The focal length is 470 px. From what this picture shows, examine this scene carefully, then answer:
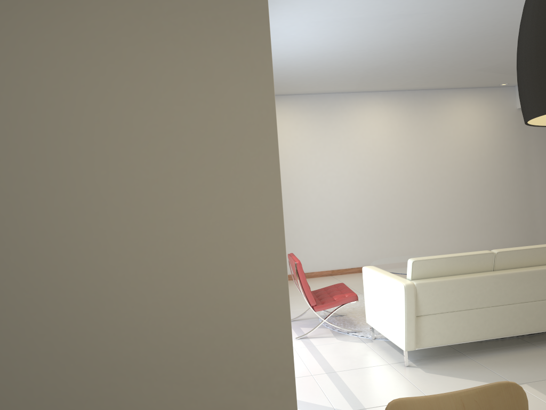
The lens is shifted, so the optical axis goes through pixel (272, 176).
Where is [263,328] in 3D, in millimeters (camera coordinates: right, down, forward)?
(-43, 691, 2156)

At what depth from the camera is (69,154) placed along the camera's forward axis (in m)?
2.03

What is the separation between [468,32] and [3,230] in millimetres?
5071

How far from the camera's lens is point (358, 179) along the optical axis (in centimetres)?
836

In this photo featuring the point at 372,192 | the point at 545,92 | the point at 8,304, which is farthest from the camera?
the point at 372,192

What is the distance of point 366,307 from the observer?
4807mm

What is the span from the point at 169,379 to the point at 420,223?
7.18 metres

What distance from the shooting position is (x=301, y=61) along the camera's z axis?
6.04 metres

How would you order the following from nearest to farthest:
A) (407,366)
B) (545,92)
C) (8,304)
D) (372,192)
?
(545,92) < (8,304) < (407,366) < (372,192)

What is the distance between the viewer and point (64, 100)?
204cm

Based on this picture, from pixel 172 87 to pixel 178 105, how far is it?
0.09 metres

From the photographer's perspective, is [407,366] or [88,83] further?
[407,366]

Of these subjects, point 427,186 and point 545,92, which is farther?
point 427,186

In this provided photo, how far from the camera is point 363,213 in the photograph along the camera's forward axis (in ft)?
27.4

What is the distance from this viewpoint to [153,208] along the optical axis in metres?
2.09

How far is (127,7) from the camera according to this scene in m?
2.10

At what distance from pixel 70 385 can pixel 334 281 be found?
20.1 ft

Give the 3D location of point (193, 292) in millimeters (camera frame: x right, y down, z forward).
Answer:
(-353, 513, 2107)

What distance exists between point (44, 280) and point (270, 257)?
973 millimetres

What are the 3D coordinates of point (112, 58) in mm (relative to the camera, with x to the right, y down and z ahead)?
(-708, -522, 2080)

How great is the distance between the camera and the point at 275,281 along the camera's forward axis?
85.5 inches

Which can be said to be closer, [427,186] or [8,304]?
[8,304]

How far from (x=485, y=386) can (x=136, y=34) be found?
6.43 feet
